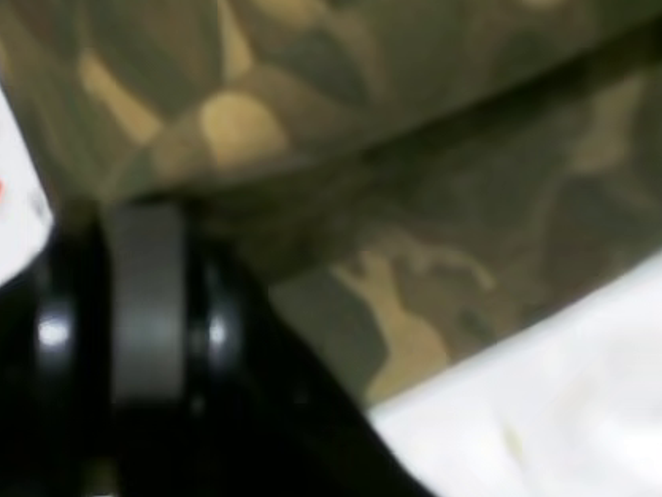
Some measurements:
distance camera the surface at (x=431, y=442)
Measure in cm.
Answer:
That's 19.3 centimeters.
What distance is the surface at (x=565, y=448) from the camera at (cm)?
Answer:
Depth: 18.8 centimeters.
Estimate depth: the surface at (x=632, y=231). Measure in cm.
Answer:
18.6 centimeters from the camera.
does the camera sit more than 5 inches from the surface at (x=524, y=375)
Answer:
yes
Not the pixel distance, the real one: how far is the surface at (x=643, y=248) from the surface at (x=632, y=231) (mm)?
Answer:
They're about 7 millimeters apart.
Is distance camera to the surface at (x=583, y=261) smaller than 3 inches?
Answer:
no
